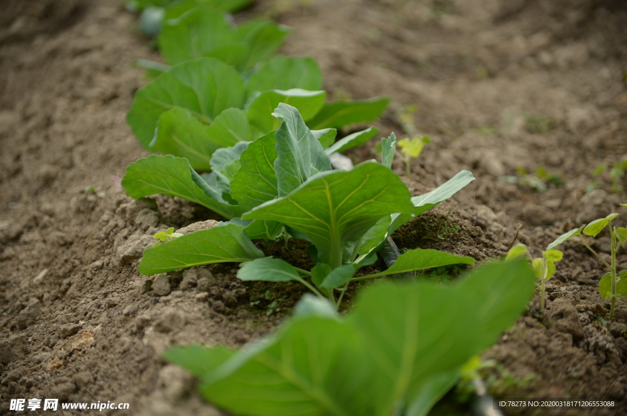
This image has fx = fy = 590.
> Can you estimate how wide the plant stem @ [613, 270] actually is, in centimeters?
0.3
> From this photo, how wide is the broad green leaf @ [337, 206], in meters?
0.079
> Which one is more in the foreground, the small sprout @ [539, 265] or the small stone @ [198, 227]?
small sprout
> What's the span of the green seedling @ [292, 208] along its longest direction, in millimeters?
210
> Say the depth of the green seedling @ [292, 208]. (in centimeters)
32.1
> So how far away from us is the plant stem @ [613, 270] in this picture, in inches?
14.4
